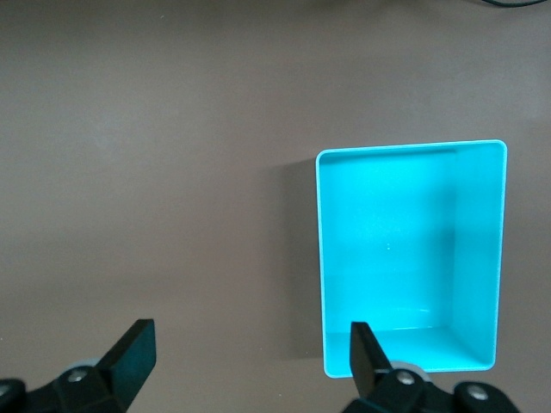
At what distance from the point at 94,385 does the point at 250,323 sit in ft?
1.578

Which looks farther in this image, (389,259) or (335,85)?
(389,259)

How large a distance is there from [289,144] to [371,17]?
22.1cm

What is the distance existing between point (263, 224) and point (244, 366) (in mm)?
253

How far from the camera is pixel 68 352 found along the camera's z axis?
57.6 cm

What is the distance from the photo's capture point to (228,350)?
22.44 inches

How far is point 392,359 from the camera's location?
48.4 centimetres

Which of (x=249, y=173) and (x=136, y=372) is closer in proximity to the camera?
(x=136, y=372)

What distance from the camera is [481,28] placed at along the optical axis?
0.486 meters

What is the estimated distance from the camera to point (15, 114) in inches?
20.32

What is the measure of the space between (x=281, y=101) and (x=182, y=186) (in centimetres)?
20.5

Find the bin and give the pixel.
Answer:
[325, 258]

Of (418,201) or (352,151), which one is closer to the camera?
(352,151)

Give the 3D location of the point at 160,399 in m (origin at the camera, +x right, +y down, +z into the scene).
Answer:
(-0.208, 0.341, 0.586)

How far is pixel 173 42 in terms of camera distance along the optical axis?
1.628 ft

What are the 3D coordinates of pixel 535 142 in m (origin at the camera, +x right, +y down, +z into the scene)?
(0.397, -0.101, 0.509)

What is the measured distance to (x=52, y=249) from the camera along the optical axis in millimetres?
548

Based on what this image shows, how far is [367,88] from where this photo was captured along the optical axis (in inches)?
19.74
